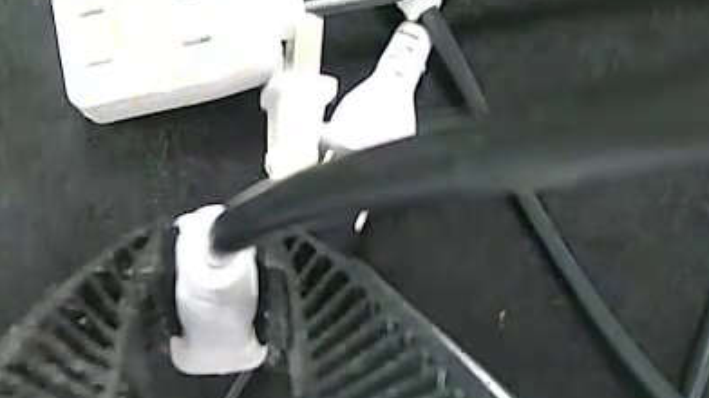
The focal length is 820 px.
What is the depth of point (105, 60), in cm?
17.9
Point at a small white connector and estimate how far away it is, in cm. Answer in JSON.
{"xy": [299, 98], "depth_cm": 18.2}
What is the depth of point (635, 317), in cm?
18.8
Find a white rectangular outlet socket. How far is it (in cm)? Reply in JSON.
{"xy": [174, 35], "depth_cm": 18.0}
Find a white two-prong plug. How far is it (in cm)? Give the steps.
Position in the image: (212, 321)
Edges: (174, 290), (259, 290)
Size in the image = 259 - 174 = 85 px
Actual size ≈ 1.2 cm
Depth = focal length × actual size / size in the image = 820 × 1.2 / 85 = 11.6 cm
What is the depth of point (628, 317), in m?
0.188
